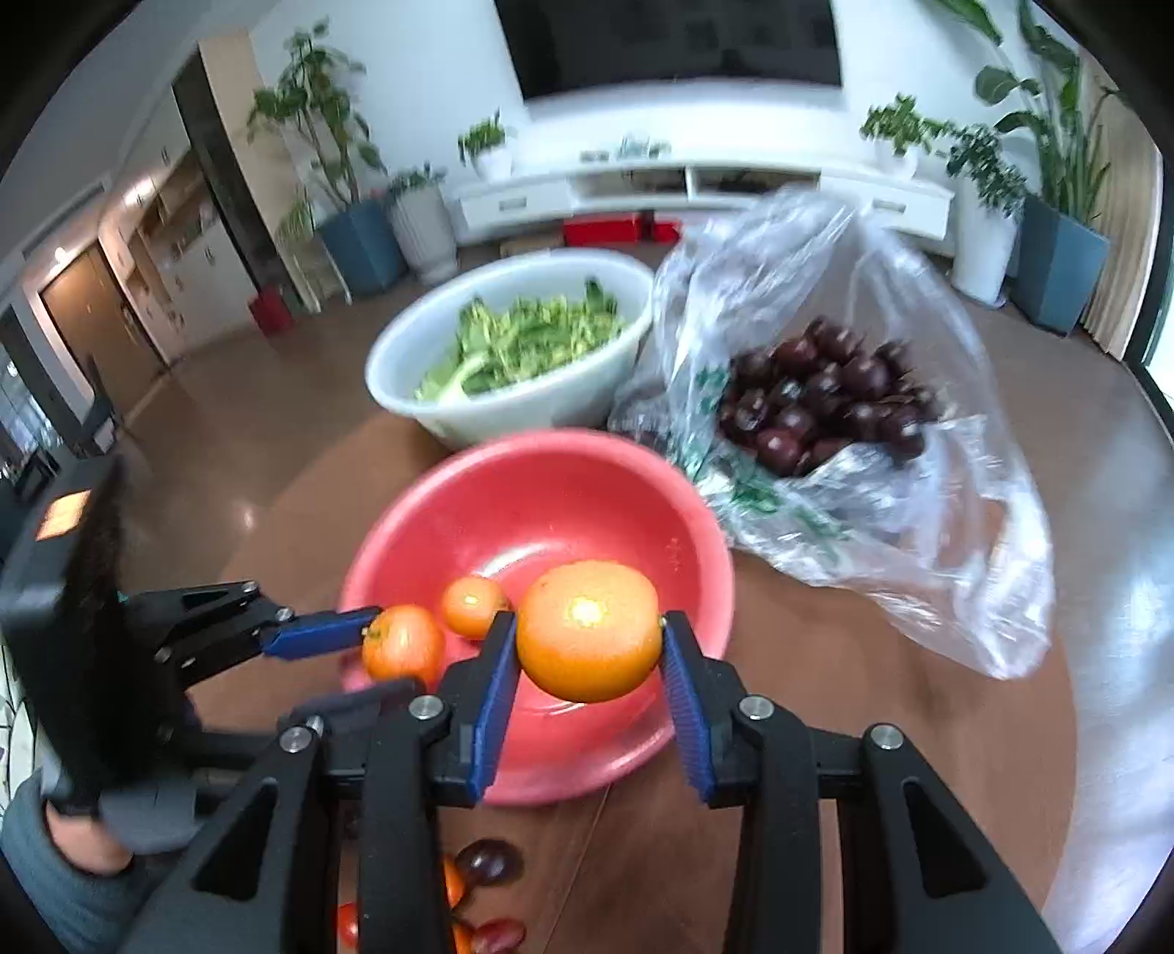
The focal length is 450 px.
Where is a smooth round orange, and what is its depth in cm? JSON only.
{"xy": [588, 621], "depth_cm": 10.3}
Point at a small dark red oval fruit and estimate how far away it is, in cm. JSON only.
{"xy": [486, 862], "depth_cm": 15.2}
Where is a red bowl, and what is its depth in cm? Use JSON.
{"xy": [523, 505], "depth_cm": 27.3}
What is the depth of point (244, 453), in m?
1.431
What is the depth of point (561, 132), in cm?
149.2
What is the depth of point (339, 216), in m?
1.649
